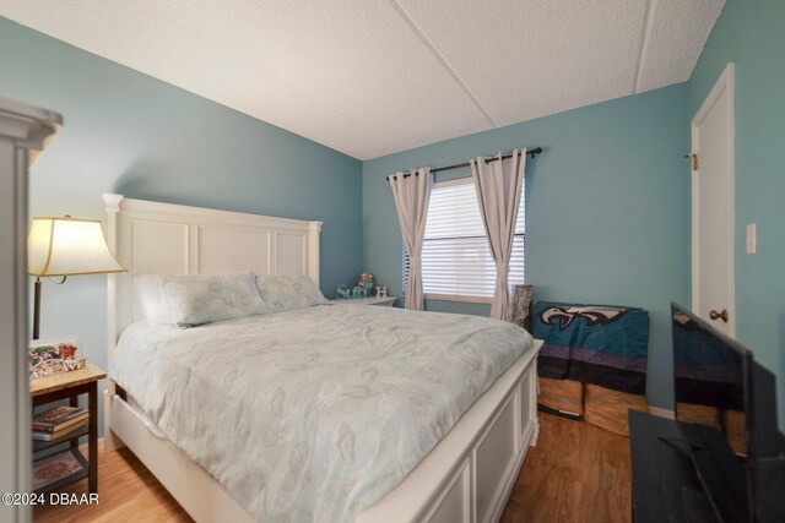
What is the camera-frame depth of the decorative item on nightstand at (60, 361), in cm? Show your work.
Opposite edges: (29, 367), (85, 358)
True size parallel to the image plane: about 29.4 cm
Apparent size = sqrt((85 - 29)^2 + (367 - 358)^2) = 57 px
Focal length: about 310 px
Depth = focal length * true size / apparent size = 310 * 29.4 / 57 = 159.9 cm
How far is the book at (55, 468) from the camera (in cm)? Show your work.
Opposite edges: (33, 489), (83, 466)
True size parallel to the image plane: about 28.0 cm
Apparent size = sqrt((83 - 33)^2 + (489 - 466)^2) = 55 px
Depth = focal length * true size / apparent size = 310 * 28.0 / 55 = 157.8 cm
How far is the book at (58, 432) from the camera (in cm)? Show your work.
Opposite edges: (33, 439), (87, 423)
True size parallel to the image plane: about 27.2 cm
Apparent size = sqrt((87 - 33)^2 + (439 - 423)^2) = 56 px
Depth = focal length * true size / apparent size = 310 * 27.2 / 56 = 150.6 cm
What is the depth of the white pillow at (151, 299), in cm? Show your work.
Opposite edges: (153, 274), (153, 324)
True size parallel to the image plane: about 31.8 cm
Apparent size = 324 - 274 = 50 px
Depth = focal length * true size / apparent size = 310 * 31.8 / 50 = 197.2 cm
